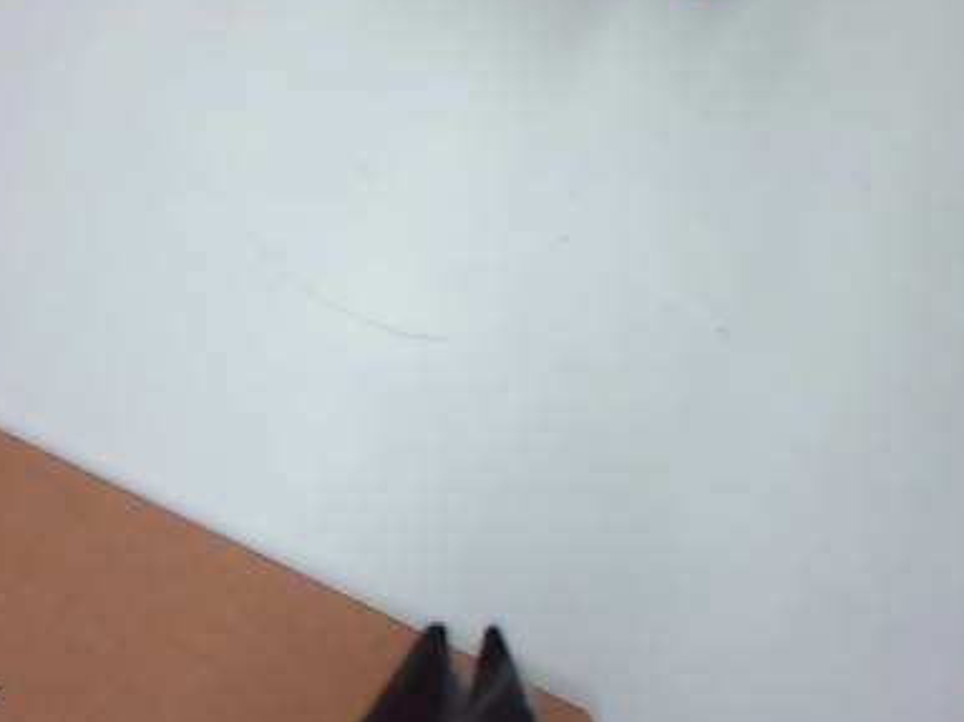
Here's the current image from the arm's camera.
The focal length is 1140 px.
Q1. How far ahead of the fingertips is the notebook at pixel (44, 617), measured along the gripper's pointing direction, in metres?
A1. Looks like 0.166 m.

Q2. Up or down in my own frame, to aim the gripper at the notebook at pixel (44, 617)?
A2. Move down.

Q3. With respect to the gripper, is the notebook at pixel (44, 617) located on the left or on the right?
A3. left

